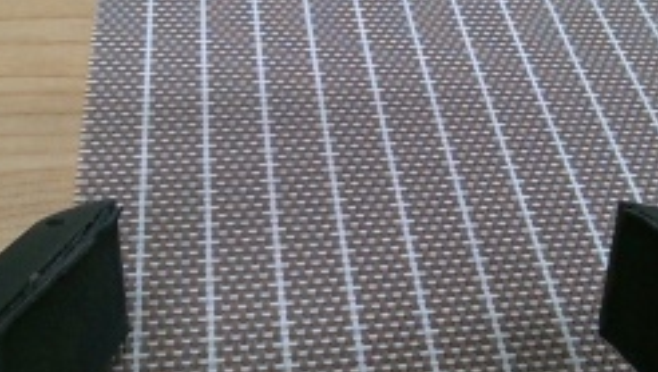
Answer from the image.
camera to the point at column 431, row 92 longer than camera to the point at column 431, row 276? yes
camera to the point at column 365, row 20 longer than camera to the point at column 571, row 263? yes
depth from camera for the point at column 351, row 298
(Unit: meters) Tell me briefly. About 0.111 metres from the camera.
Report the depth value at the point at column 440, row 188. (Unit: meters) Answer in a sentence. I'd say 0.126 metres.
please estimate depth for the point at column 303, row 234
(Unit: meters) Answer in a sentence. It's about 0.118 metres away.
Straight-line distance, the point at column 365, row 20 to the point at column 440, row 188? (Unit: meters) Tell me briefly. About 0.052 metres, straight-line.
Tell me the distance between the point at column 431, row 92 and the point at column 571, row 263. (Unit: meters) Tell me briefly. Approximately 0.050 metres.
